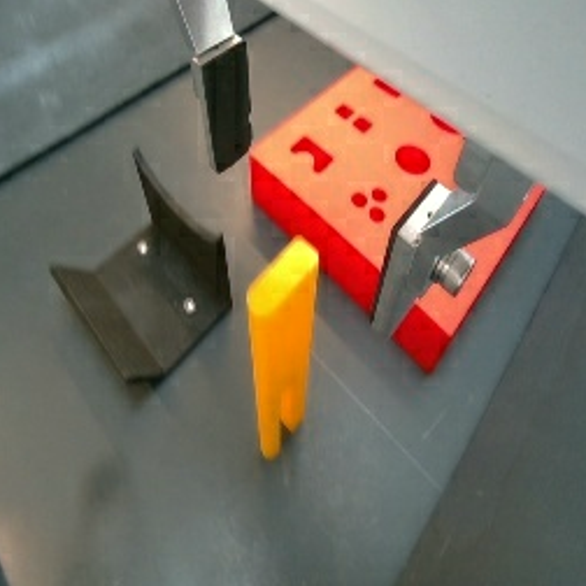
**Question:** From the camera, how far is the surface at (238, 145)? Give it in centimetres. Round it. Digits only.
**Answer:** 17

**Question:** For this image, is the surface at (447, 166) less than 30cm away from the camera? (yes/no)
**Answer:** No.

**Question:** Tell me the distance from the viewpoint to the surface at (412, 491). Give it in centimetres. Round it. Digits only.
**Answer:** 27

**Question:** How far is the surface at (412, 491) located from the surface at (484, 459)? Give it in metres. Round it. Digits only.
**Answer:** 0.05

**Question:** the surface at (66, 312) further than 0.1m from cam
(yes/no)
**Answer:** Yes.

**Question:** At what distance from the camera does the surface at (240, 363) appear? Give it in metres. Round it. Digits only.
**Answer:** 0.32

